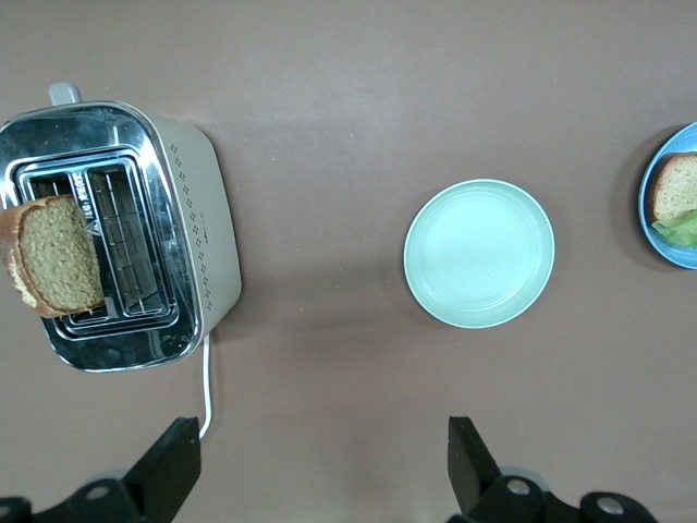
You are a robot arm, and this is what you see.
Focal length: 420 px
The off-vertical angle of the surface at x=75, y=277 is 13°.
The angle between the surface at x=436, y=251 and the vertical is 88°.
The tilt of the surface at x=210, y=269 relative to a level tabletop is 89°.
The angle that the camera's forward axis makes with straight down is 11°.
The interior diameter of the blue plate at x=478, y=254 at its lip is 0.19 meters.
